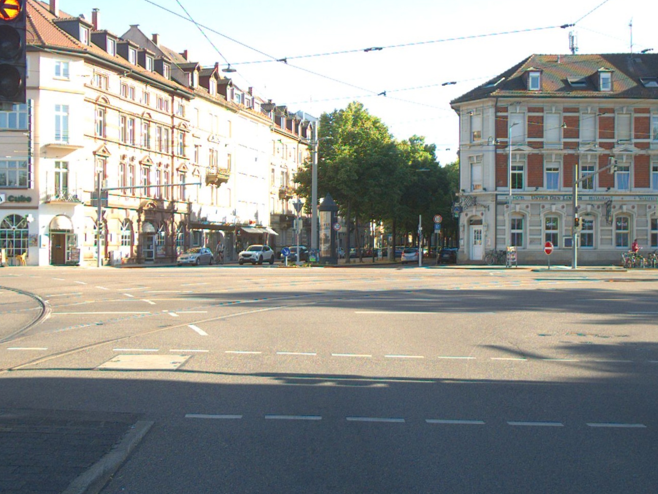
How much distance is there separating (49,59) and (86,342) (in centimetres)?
5022

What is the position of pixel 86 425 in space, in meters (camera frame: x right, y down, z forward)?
(-1.90, 1.33, 6.50)

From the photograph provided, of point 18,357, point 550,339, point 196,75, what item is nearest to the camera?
point 18,357

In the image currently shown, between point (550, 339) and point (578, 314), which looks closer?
point (550, 339)

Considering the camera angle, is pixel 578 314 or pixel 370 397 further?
pixel 578 314

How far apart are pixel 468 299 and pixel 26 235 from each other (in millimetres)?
47306

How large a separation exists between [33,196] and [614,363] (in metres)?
52.5

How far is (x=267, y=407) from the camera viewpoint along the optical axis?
7.40 m

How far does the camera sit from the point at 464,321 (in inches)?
595

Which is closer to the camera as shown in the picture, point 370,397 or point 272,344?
point 370,397

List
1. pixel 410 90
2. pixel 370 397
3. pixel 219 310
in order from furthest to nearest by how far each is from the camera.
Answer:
1. pixel 410 90
2. pixel 219 310
3. pixel 370 397

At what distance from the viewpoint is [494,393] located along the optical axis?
329 inches

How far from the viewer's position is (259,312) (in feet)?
53.5

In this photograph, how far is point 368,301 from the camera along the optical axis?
19.1 meters

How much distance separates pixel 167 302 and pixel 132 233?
1960 inches

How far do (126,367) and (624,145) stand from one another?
5431cm

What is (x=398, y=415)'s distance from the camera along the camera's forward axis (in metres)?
7.27

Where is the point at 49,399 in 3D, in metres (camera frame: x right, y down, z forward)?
(-2.51, 1.30, 7.44)

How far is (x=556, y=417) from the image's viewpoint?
288 inches

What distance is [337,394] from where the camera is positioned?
8071mm

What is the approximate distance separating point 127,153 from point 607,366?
2324 inches

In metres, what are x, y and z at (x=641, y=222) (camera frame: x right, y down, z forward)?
(21.93, -1.61, 58.26)

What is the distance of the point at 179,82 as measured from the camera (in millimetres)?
76545
